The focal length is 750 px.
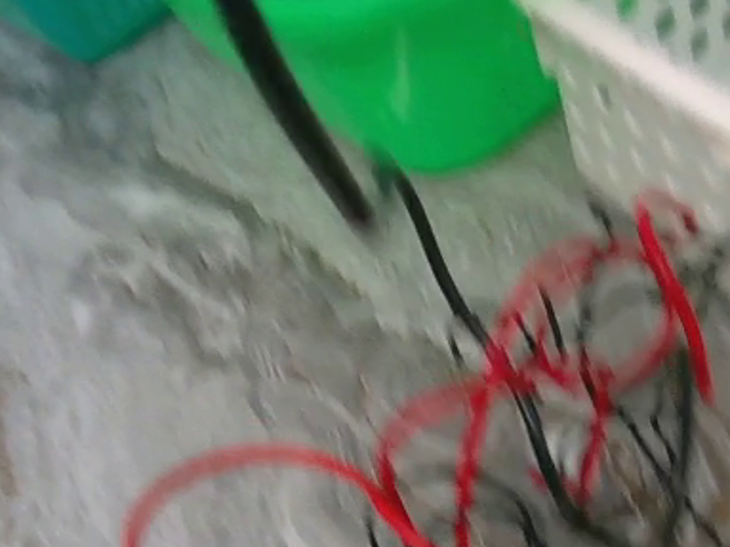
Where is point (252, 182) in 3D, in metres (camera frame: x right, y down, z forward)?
(-0.047, -0.039, 0.325)

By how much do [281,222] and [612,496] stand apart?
17.0 centimetres

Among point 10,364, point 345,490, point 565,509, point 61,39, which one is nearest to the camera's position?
point 565,509

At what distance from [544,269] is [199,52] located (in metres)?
0.251

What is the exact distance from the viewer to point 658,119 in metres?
0.187

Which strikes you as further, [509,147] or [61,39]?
[61,39]

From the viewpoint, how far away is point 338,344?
252 millimetres

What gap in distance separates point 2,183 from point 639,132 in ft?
1.032

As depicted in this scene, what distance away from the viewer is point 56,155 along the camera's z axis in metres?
0.389

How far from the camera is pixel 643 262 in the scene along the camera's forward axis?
0.759 feet

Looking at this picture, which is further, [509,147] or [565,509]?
[509,147]

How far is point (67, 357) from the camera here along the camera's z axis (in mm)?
290

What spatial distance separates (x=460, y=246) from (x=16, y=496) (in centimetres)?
17.2

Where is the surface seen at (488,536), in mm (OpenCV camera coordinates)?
(33, 70, 193)

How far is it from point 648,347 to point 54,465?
0.199 m

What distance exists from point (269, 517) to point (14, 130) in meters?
0.297

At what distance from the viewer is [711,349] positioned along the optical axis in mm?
206

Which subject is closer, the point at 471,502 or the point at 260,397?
the point at 471,502

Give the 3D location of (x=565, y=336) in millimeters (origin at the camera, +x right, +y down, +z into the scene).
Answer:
(62, 19, 225)

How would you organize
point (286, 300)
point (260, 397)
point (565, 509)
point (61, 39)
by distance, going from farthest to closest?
point (61, 39) → point (286, 300) → point (260, 397) → point (565, 509)

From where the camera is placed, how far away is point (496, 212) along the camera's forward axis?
0.880 feet

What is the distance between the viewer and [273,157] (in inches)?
13.05

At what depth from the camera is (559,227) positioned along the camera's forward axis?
0.254 meters
